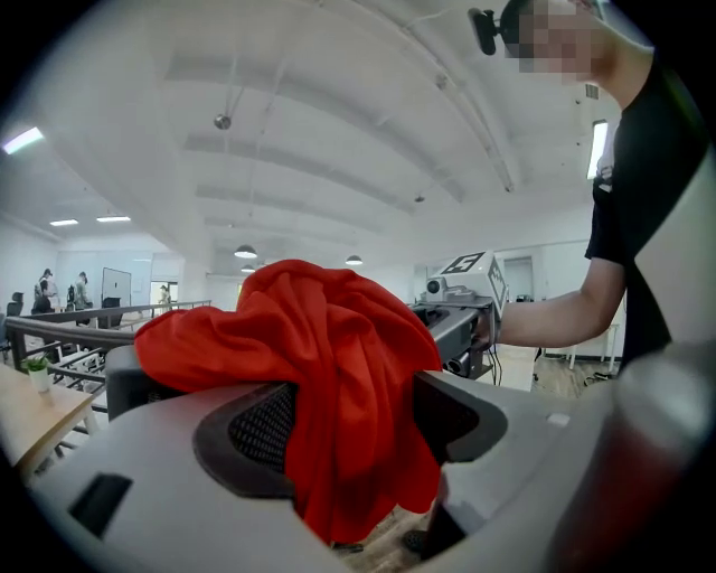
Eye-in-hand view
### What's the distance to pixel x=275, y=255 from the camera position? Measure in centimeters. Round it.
About 619 cm from the camera.

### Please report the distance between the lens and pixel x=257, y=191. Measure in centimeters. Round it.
It's about 342 cm away.

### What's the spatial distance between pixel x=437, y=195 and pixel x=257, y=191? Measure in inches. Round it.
Looks like 177 in.

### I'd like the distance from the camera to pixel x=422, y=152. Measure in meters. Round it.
2.48 m or so.

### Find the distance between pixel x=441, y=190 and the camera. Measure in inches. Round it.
Around 141 in.

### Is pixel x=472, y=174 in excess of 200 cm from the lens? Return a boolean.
true

